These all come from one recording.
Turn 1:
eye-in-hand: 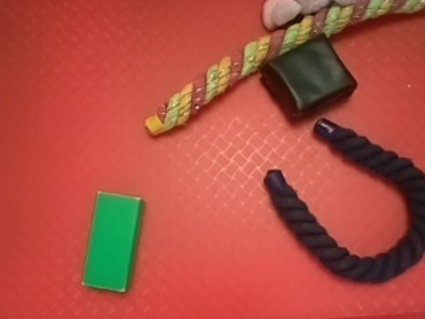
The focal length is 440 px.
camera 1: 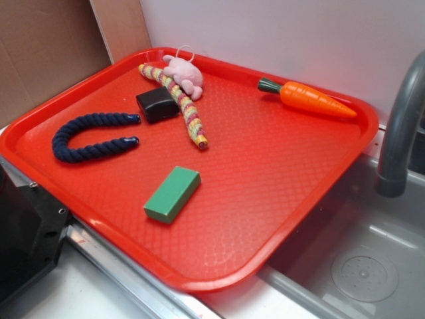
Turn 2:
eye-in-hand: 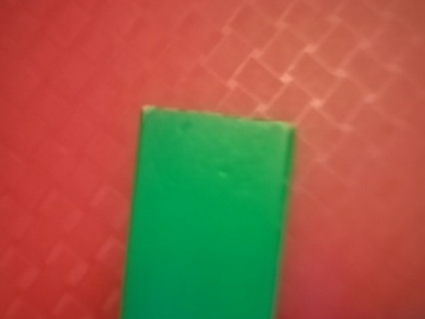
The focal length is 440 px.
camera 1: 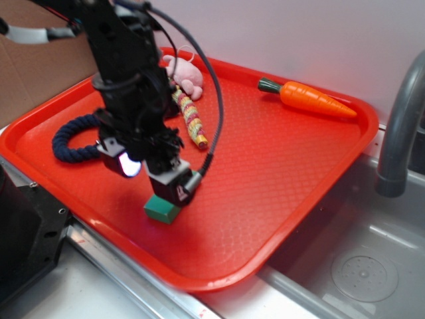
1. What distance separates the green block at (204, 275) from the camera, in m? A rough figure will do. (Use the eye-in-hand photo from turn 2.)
0.08 m
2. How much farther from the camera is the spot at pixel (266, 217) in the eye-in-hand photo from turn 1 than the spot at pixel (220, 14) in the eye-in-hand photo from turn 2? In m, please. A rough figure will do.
0.19 m
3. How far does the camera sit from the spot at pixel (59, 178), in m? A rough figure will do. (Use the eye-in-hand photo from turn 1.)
0.31 m
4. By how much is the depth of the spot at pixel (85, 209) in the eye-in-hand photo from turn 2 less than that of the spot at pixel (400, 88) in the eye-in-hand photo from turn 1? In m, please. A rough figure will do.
0.21 m
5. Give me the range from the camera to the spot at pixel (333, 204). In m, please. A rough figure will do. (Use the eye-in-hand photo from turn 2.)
0.09 m
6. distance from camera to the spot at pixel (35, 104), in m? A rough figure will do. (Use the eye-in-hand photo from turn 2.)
0.10 m
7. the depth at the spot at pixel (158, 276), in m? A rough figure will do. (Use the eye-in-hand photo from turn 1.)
0.29 m
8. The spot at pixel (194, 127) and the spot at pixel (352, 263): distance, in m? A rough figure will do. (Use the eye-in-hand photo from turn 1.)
0.14 m
